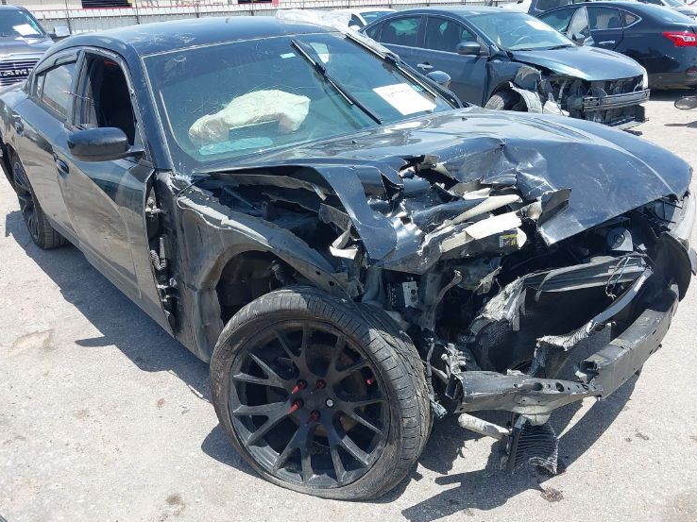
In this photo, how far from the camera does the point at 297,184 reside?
7.93 feet

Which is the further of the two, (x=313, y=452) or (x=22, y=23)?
(x=22, y=23)

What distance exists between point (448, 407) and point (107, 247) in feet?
7.35

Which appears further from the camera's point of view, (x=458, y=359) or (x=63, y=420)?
(x=63, y=420)

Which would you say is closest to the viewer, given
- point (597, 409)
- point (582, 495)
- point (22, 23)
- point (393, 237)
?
point (393, 237)

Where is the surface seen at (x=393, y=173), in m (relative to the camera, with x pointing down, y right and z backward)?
(-0.33, 0.17, -2.33)

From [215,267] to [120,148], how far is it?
0.80 meters

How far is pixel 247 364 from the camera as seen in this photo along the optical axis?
2.67 metres

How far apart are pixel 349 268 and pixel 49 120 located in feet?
10.0

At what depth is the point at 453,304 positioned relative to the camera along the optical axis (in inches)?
103

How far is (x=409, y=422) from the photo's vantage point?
2.27 meters

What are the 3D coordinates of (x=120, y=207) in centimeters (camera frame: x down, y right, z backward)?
(-28, -120, -330)

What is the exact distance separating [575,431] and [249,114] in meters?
2.24

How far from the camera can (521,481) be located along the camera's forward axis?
8.69ft

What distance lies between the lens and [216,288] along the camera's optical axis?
9.75 feet

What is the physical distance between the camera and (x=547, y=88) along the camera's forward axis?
7.85m

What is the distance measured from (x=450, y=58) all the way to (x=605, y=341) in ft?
19.8

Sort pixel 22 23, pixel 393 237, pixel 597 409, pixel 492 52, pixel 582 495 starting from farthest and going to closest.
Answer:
pixel 22 23
pixel 492 52
pixel 597 409
pixel 582 495
pixel 393 237

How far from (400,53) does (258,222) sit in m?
7.28

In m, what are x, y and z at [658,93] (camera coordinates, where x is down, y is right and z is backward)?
(-3.27, 6.06, -12.22)

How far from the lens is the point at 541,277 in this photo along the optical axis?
2.45 metres

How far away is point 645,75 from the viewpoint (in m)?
8.33

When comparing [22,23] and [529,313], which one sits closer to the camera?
[529,313]
